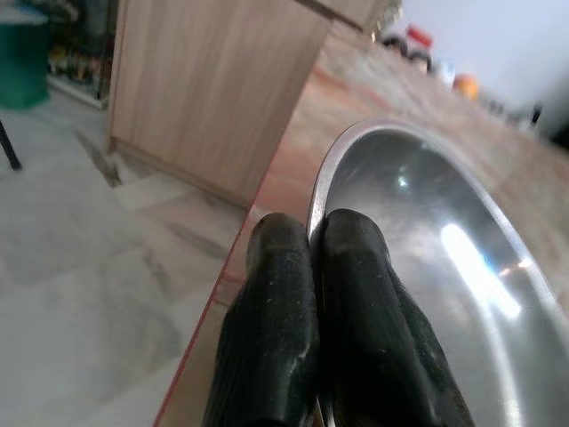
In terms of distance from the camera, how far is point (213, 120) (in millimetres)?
1005

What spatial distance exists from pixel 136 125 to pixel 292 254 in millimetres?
1117

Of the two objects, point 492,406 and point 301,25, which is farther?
point 301,25

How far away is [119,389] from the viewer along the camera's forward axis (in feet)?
2.539

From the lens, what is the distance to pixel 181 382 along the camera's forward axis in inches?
5.16

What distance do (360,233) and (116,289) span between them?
92.1cm

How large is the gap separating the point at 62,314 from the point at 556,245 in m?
0.923

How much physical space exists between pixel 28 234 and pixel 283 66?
0.755 metres

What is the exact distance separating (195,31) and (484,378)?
36.86 inches

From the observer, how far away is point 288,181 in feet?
0.799

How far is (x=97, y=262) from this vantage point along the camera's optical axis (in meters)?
0.900

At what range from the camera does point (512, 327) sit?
19.3 cm

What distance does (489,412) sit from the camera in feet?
0.545

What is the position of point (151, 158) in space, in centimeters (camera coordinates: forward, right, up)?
(113.8, -43.6, 18.0)

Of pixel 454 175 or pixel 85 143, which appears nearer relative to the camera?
pixel 454 175

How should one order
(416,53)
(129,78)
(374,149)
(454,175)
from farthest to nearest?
1. (416,53)
2. (129,78)
3. (454,175)
4. (374,149)

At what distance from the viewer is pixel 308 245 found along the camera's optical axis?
8.4cm

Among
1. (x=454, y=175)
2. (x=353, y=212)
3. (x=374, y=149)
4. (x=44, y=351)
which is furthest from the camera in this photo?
(x=44, y=351)

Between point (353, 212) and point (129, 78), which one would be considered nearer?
point (353, 212)

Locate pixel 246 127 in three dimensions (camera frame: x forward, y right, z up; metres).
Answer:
(1.004, -0.117, 0.246)

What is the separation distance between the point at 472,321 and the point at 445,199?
68 millimetres

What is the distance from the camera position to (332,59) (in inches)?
19.47

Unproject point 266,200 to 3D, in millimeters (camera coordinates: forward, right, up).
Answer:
(217, -13, 9)
